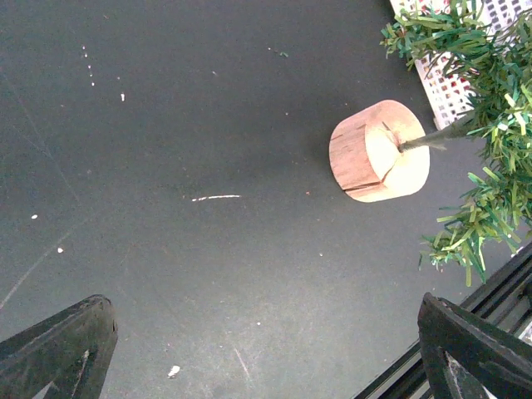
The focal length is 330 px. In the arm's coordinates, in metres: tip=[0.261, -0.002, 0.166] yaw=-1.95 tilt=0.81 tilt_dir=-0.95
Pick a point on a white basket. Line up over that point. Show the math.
White basket: pixel (445, 91)
Spot straight below the gripper: (159, 287)
Error right in the image ≈ 0.343 m
Error up in the image ≈ 0.246 m
Image right, in the arm's axes = (cos(yaw), sin(yaw)) = (cos(-1.95), sin(-1.95)) = (-0.370, -0.929)
Image up, in the arm's axes = (-sin(yaw), cos(yaw)) = (0.929, -0.370)
Move = error right × image right + error up × image up = 0.343 × (-0.370, -0.929) + 0.246 × (0.929, -0.370) = (0.102, -0.410) m
Goal = tip + move = (0.261, -0.002) + (0.102, -0.410) = (0.363, -0.412) m
Length of the move = √(0.102² + (-0.410)²) = 0.422 m
Already lined up (within 0.02 m)? 0.422 ≥ 0.02, so no
